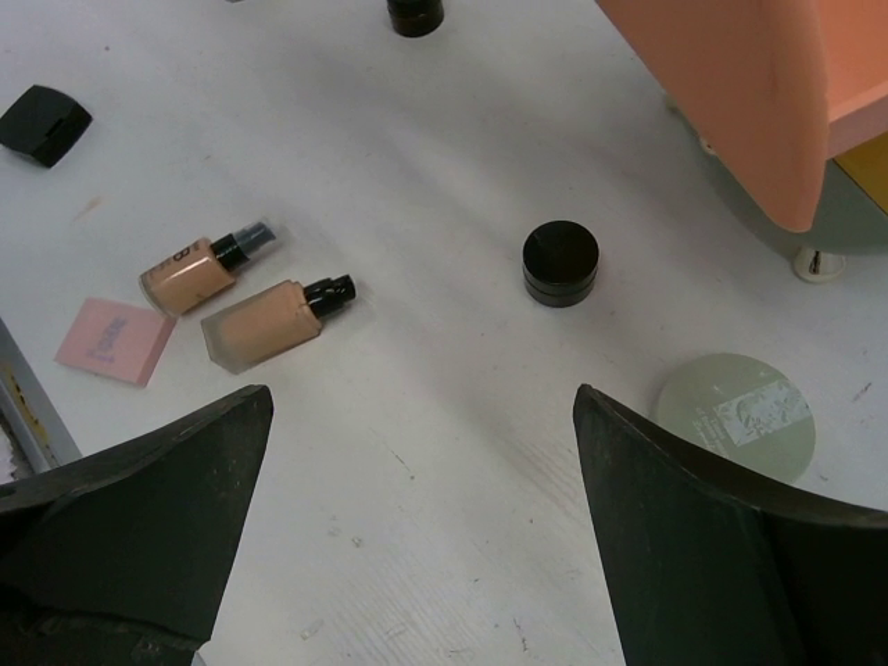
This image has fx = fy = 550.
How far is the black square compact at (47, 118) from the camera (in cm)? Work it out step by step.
True size: about 6.4 cm
Edge pixels: (18, 153), (67, 96)
Apparent size = sqrt((67 - 18)^2 + (153 - 96)^2) = 75 px
Depth = focal length * true size / apparent size = 550 * 6.4 / 75 = 46.9 cm
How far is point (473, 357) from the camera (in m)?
0.343
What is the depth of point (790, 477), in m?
0.262
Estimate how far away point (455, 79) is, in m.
0.429
